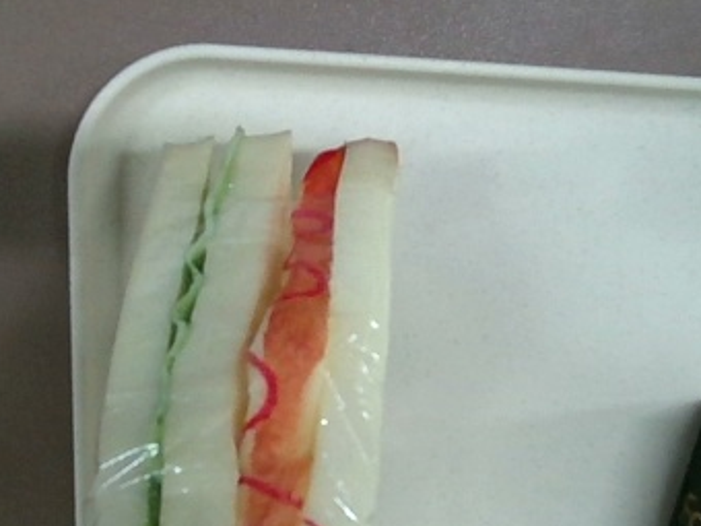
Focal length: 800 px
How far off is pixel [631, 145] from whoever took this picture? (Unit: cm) 22.4
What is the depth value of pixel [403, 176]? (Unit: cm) 21.8
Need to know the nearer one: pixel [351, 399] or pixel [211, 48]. pixel [351, 399]
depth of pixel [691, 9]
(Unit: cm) 22.1
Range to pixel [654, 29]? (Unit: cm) 22.1
